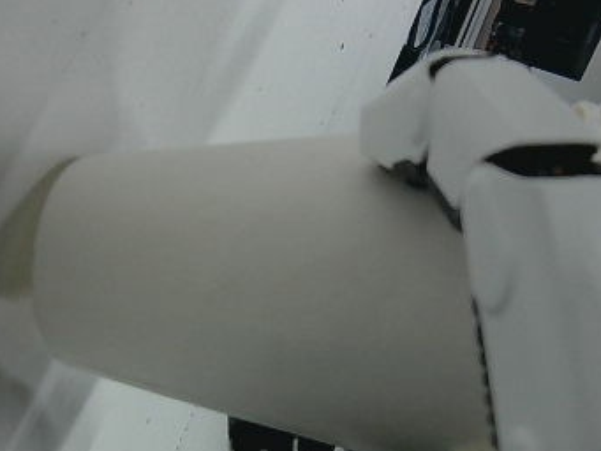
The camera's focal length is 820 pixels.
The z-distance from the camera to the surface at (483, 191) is 3.6 in.
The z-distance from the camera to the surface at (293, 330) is 5.3 in.
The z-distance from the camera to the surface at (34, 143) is 7.0 in.
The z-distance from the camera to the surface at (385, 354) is 5.1 in.
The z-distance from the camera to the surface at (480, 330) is 3.6 in.
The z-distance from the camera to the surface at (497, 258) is 3.5 in.
